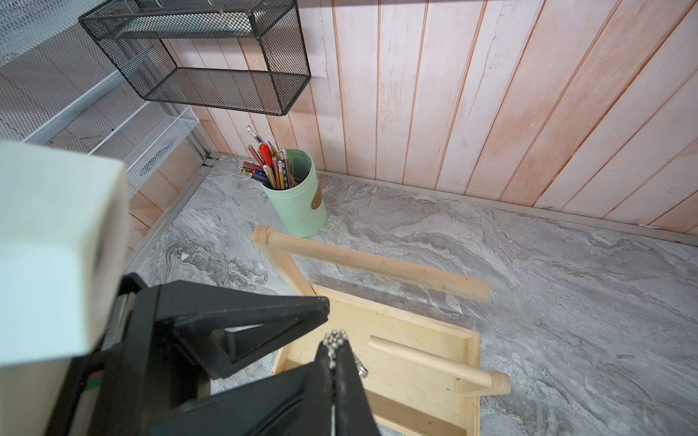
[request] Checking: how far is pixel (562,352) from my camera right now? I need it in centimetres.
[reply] Roughly 37.8 centimetres.
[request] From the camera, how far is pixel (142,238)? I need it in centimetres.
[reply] That's 63.8 centimetres.
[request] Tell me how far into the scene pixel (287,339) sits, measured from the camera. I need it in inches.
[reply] Estimated at 5.6 inches.
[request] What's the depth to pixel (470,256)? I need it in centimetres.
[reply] About 48.1 centimetres.
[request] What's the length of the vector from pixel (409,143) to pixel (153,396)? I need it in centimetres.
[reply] The distance is about 52.1 centimetres.
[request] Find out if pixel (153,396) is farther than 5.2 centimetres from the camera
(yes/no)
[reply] yes
